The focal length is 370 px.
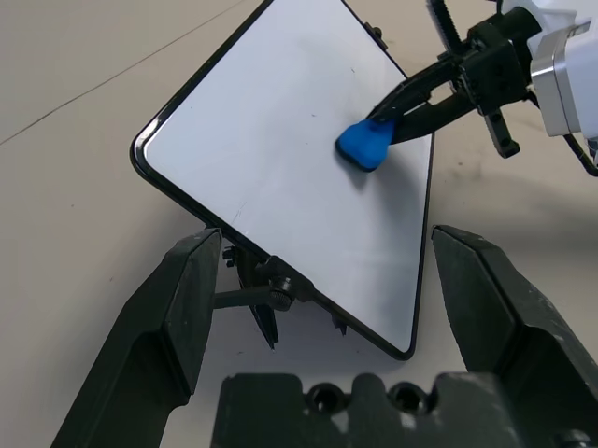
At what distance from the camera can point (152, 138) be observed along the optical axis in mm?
168

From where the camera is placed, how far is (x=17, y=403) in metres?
0.206

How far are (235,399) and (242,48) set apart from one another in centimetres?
22.4

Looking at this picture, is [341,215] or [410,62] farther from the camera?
[410,62]

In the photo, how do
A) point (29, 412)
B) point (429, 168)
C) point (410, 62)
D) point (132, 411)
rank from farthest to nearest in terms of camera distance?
point (410, 62), point (429, 168), point (29, 412), point (132, 411)

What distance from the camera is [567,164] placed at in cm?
37.0

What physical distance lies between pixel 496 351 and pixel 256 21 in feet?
0.830

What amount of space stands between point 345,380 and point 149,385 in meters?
0.170

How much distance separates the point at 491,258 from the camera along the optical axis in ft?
0.300

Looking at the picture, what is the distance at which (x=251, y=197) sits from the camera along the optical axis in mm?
197

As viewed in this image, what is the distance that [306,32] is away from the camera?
0.293 m

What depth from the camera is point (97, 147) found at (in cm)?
34.3

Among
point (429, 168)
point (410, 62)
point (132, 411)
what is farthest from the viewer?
point (410, 62)

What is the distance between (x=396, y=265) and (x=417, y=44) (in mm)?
422

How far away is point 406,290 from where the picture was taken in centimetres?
26.0

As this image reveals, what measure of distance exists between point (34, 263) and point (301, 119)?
0.714ft

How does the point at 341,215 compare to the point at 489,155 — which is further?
the point at 489,155

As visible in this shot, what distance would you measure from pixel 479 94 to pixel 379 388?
23.6 centimetres

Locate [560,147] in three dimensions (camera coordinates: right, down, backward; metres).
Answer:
(0.274, -0.083, -0.387)

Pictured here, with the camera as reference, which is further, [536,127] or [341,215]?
[536,127]

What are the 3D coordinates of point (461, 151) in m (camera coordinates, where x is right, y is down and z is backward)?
(0.166, -0.077, -0.381)

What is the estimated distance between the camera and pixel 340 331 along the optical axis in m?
0.243

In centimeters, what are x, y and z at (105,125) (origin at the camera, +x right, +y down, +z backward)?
(-19.6, -10.0, -36.5)
